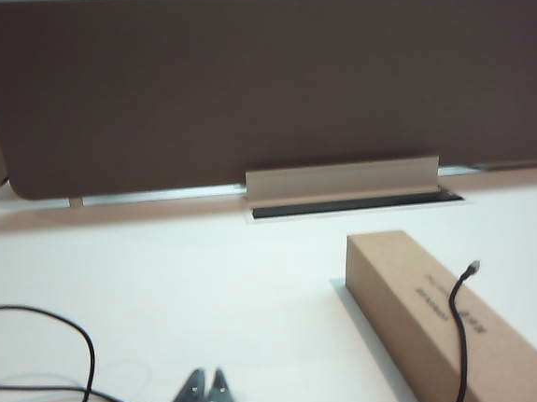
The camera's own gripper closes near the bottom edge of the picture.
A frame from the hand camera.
[INFO] the cardboard box at pixel (401, 286) left/right from fingers: 14 cm right
[INFO] the cardboard box at pixel (401, 286) along-axis offset from the fingertips: 23 cm
